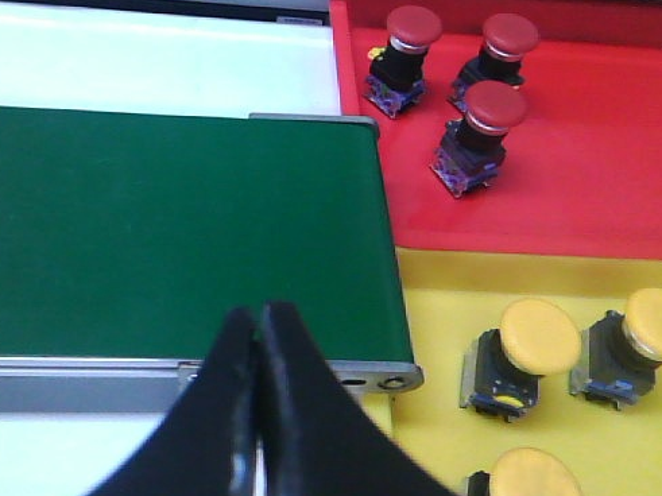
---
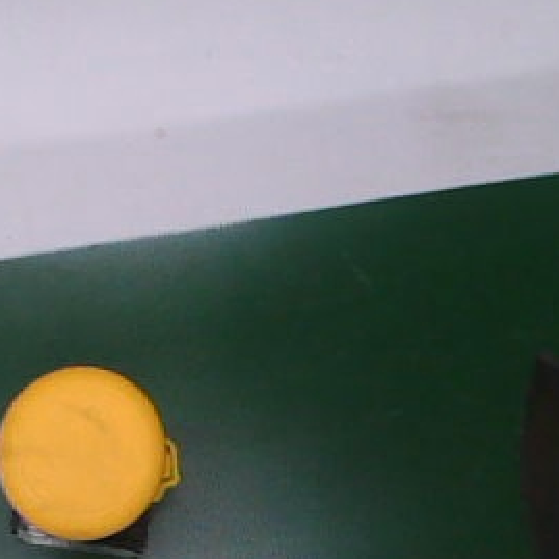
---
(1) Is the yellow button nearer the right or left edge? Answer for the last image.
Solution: Left.
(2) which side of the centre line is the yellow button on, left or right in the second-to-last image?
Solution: Right.
